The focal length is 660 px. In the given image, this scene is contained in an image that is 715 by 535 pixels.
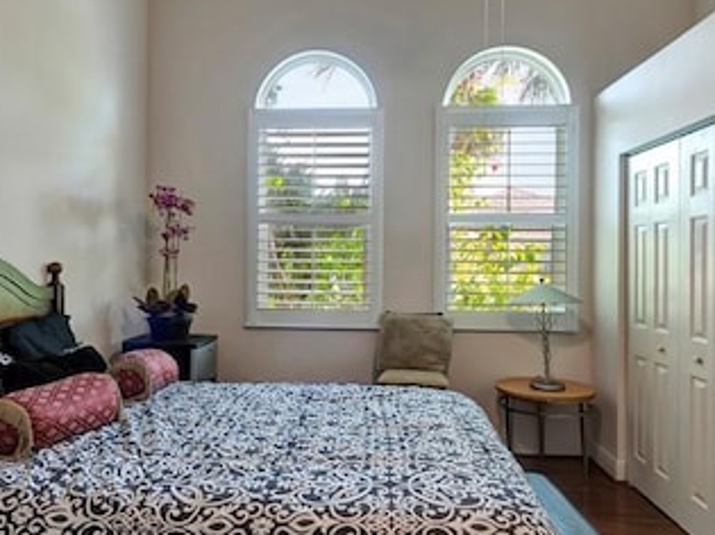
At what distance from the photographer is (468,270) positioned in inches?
175

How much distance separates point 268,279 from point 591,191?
2193 millimetres

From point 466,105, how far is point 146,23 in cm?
224

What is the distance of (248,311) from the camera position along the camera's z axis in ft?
14.6

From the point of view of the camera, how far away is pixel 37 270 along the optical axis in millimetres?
2975

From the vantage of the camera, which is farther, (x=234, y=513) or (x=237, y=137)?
(x=237, y=137)

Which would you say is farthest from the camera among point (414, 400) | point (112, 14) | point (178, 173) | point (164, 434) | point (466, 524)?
point (178, 173)

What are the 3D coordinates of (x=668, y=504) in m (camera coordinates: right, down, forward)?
(1.58, 1.21, 3.58)

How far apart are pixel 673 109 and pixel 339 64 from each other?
6.83ft

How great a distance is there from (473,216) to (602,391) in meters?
1.34

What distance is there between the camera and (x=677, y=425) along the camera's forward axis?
3465 mm

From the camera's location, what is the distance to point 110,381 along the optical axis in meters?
2.26

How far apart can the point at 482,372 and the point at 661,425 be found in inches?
43.9

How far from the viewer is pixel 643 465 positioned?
12.7ft

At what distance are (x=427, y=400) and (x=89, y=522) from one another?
1586mm

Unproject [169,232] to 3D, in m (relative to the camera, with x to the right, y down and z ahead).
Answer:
(-1.22, -0.23, 4.18)

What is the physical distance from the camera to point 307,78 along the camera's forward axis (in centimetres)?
446

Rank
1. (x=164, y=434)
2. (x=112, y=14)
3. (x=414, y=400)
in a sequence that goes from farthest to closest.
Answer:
1. (x=112, y=14)
2. (x=414, y=400)
3. (x=164, y=434)

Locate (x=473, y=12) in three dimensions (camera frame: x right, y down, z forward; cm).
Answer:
(75, -169, 435)

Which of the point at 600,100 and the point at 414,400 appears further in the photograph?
the point at 600,100

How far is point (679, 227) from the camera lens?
3.37 metres

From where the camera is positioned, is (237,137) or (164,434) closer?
(164,434)

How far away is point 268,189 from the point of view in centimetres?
445
